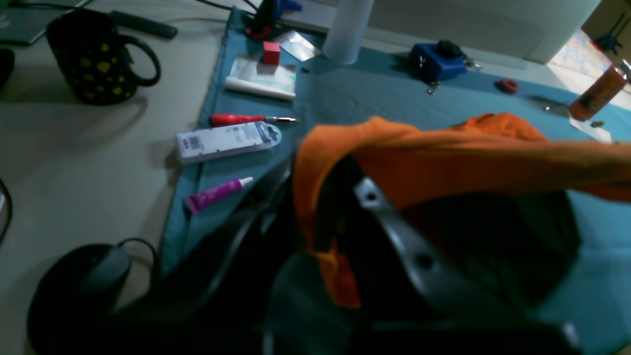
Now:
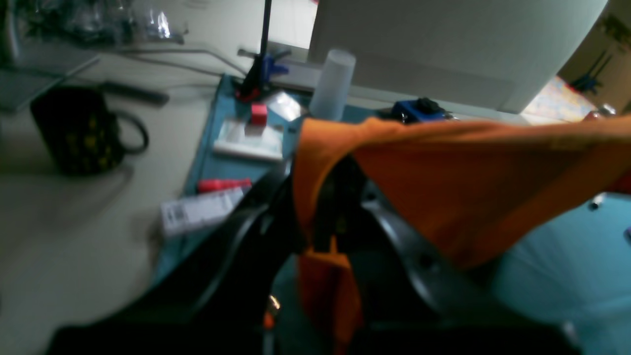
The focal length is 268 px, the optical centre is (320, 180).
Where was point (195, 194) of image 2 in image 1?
[210, 127]
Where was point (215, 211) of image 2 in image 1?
[230, 143]
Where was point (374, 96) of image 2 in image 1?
[391, 39]
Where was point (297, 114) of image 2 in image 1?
[311, 54]
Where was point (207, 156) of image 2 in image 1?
[219, 91]
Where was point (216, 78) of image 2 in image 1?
[225, 12]
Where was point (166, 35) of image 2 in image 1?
out of view
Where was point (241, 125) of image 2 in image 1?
[253, 63]
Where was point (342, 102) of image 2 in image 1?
[357, 45]
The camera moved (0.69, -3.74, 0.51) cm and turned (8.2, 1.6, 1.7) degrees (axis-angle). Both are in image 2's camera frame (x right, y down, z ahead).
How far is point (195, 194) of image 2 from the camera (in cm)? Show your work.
In image 1: (210, 127)
Lens distortion: small
Corrected for the turn = (210, 127) rotated by (-8.2, -1.6, -1.7) degrees = (202, 169)
Shift in y = 169 - 194 = -25 px
Pixels from centre = 169 - 180 = -11 px
Depth = (focal length · move down - pixels from centre · move ahead) / shift = (268 · (-3.74) - (-11) · 0.51) / (-25) = (-1002.32 - (-5.61)) / (-25) = -996.71 / (-25) = 39.9 cm
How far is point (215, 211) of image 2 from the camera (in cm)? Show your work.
In image 1: (230, 143)
Lens distortion: small
Corrected for the turn = (230, 143) rotated by (-8.2, -1.6, -1.7) degrees = (222, 184)
Shift in y = 184 - 211 = -27 px
Pixels from centre = 184 - 180 = 4 px
Depth = (focal length · move down - pixels from centre · move ahead) / shift = (268 · (-3.74) - 4 · 0.51) / (-27) = (-1002.32 - 2.04) / (-27) = -1004.36 / (-27) = 37.2 cm
